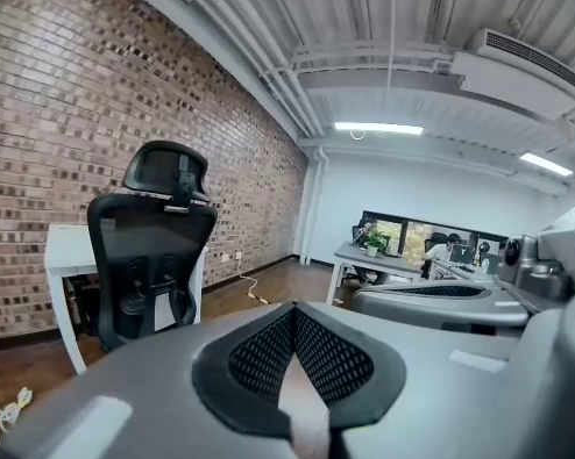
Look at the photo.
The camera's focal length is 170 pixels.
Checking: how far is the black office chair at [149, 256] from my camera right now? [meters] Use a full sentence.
From the viewpoint of this photo, the black office chair at [149, 256] is 0.56 m away.
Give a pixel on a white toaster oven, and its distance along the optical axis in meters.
I'd need a view that shows the white toaster oven, and this one doesn't.
